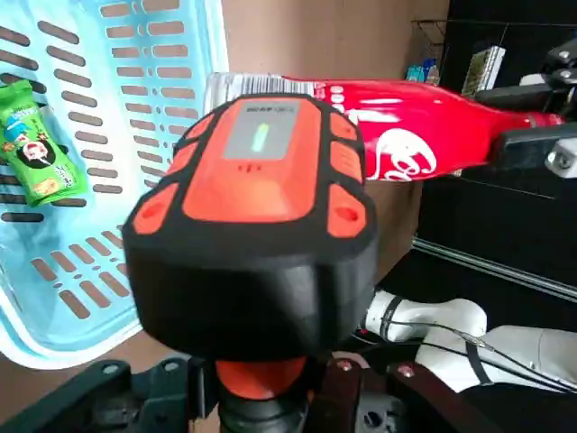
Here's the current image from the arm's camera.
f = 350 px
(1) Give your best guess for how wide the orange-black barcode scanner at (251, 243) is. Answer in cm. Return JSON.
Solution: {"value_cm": 6.3}
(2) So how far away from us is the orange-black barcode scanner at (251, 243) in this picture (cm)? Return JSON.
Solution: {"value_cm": 7.2}
